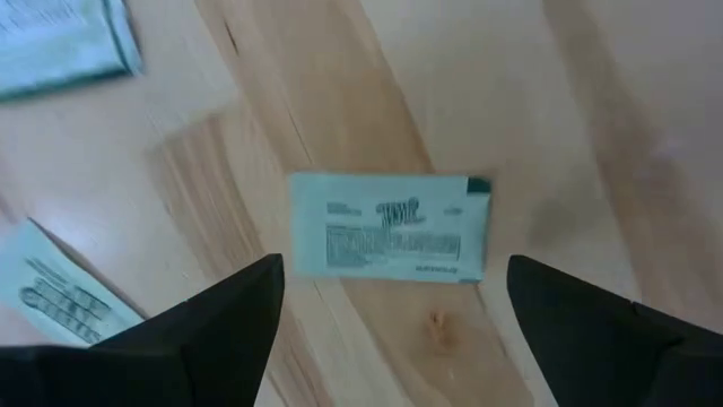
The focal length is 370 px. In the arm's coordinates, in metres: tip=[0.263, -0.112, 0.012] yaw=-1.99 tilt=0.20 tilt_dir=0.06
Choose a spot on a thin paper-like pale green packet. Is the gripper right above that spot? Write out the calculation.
Thin paper-like pale green packet: pixel (69, 46)
Where the gripper would land: (398, 258)
Offset right in the image ≈ -0.101 m
Offset up in the image ≈ 0.068 m
Image right, in the arm's axes = (cos(yaw), sin(yaw)) = (cos(-1.99), sin(-1.99)) = (-0.407, -0.913)
Image up, in the arm's axes = (-sin(yaw), cos(yaw)) = (0.913, -0.407)
Move = offset right · image right + offset up · image up = -0.101 · (-0.407, -0.913) + 0.068 · (0.913, -0.407) = (0.103, 0.065) m
New position = tip + move = (0.263, -0.112) + (0.103, 0.065) = (0.366, -0.047) m
Length of the move = √(0.103² + 0.065²) = 0.122 m
Lined up (within 0.02 m)? 0.122 ≥ 0.02, so no
